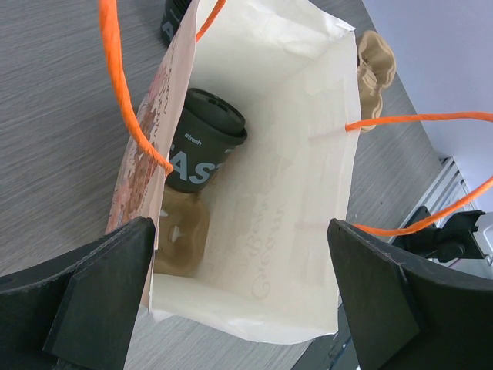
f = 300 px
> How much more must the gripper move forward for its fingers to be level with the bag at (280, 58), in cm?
17.0 centimetres.
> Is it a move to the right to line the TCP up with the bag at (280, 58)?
yes
